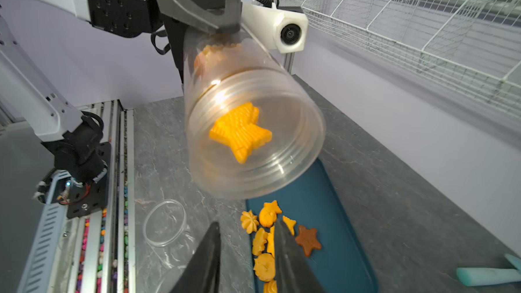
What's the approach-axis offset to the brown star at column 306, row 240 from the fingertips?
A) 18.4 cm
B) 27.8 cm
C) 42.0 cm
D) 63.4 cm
A
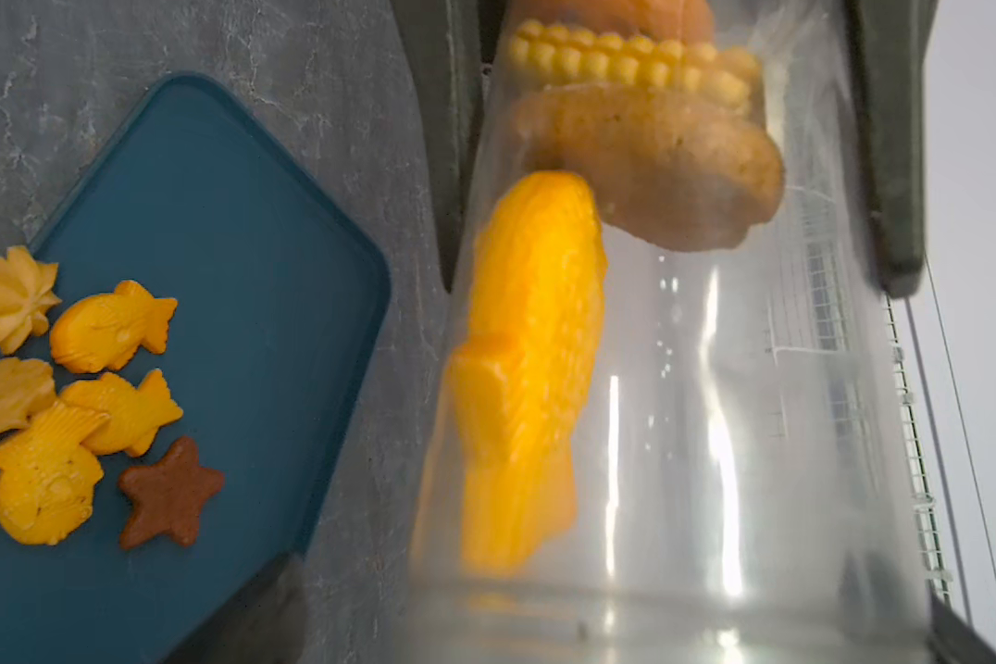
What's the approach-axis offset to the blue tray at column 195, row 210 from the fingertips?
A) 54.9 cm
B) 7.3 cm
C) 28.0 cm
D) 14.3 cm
C
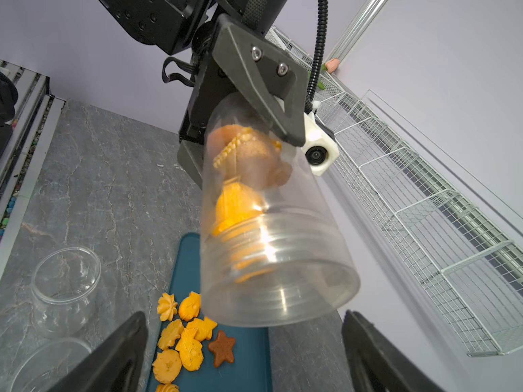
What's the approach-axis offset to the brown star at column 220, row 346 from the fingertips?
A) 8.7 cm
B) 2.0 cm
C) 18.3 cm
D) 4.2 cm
C
